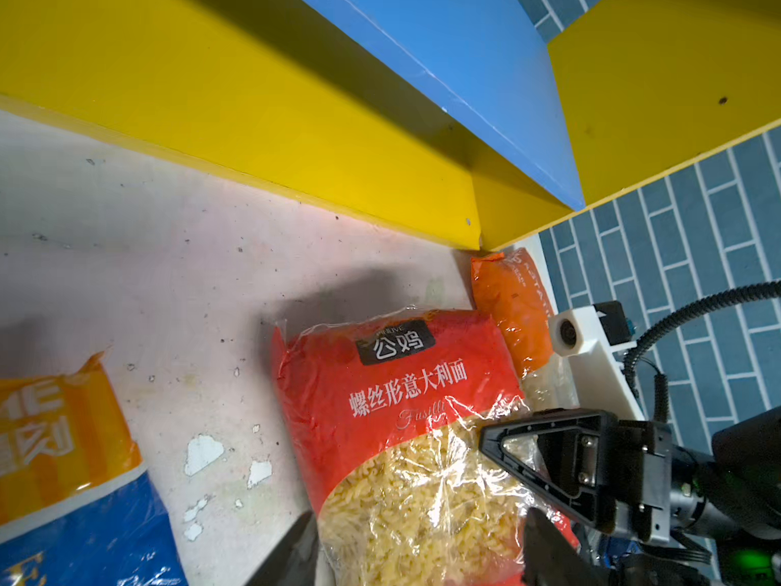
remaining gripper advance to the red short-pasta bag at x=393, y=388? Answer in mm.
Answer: 103
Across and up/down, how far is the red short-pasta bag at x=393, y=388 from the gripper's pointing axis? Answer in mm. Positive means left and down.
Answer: 13, 34
